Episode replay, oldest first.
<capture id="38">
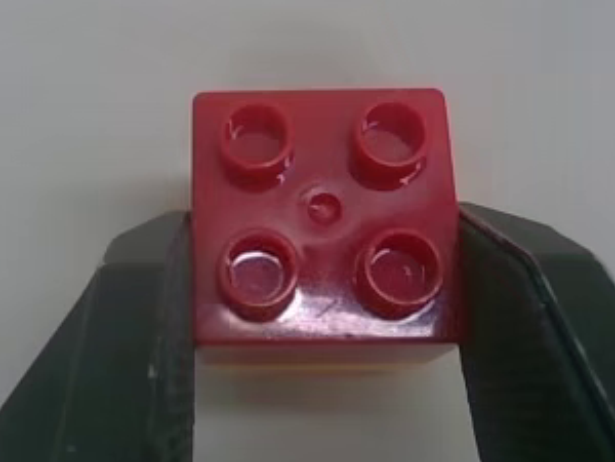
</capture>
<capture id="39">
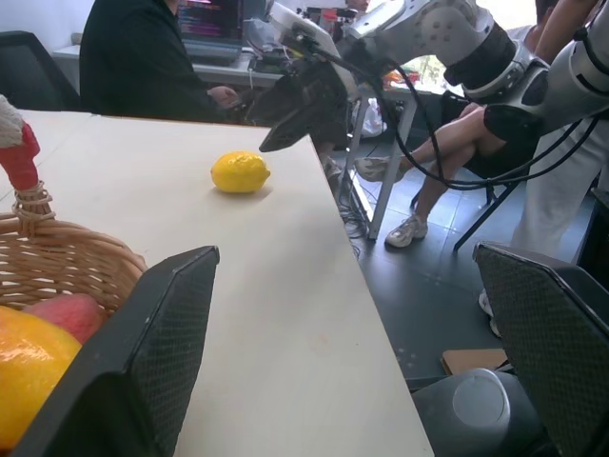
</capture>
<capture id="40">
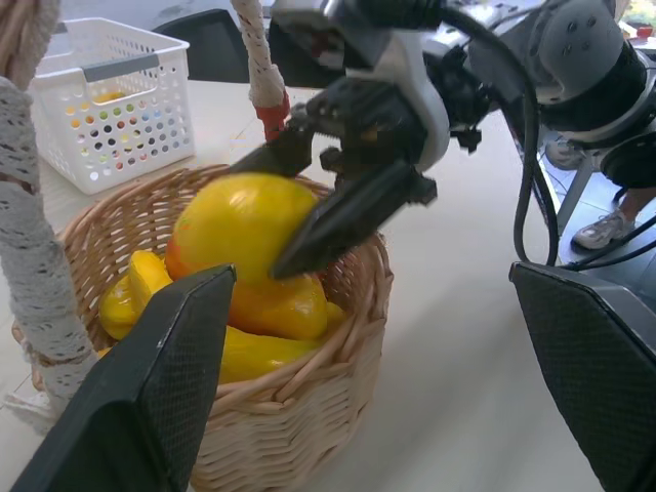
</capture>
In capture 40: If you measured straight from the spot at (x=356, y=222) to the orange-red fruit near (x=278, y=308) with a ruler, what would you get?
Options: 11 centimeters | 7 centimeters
7 centimeters
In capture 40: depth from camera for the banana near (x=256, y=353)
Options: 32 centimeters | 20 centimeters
20 centimeters
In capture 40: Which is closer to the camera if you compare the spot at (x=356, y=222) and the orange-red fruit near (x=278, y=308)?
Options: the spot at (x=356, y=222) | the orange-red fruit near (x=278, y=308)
the spot at (x=356, y=222)
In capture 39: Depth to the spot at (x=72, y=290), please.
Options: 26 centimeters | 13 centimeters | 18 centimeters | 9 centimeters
26 centimeters
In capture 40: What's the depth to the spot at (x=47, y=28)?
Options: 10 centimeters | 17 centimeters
10 centimeters
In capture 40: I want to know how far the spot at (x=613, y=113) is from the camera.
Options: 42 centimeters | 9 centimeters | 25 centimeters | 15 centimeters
25 centimeters
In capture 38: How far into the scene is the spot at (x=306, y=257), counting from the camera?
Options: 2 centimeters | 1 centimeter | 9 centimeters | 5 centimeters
9 centimeters
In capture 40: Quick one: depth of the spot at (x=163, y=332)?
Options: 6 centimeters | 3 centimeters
6 centimeters
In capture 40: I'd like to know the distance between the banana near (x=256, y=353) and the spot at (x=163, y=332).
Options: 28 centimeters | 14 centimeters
14 centimeters
